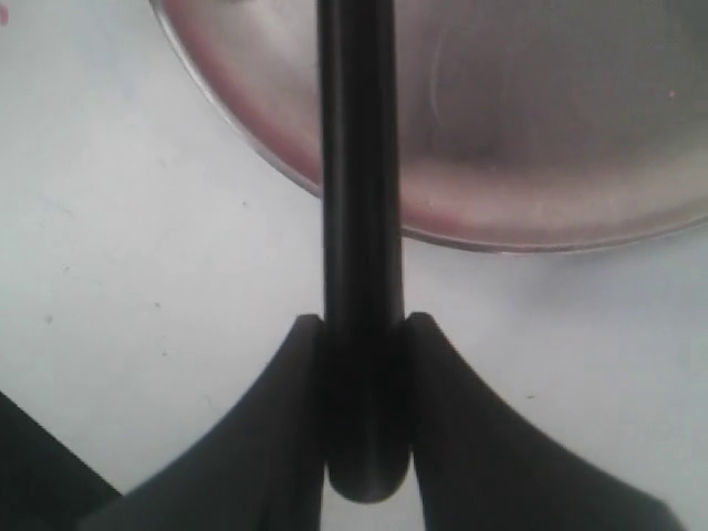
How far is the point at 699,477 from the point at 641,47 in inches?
5.55

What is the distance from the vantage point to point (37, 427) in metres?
0.235

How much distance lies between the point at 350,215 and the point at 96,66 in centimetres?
14.9

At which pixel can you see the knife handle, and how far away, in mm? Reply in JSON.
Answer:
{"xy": [358, 221], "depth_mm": 112}

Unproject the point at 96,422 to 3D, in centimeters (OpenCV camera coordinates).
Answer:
(-10.6, 7.5, 22.9)

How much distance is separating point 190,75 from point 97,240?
7.6 centimetres

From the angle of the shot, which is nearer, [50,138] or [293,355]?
[293,355]

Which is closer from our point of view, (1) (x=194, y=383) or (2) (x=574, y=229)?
(2) (x=574, y=229)

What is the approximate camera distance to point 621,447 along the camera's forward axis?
185mm

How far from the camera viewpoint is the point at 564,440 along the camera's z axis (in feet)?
0.619

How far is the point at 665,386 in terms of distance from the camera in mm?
180

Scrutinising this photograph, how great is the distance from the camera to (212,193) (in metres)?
0.206

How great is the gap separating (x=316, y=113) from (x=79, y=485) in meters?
0.188

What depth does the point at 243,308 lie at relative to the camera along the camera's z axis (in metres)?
0.210

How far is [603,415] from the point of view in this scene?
0.185m

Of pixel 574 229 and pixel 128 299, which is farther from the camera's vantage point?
pixel 128 299

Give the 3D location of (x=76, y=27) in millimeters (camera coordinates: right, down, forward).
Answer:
(-104, -81, 207)

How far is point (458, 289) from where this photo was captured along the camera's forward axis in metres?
0.191
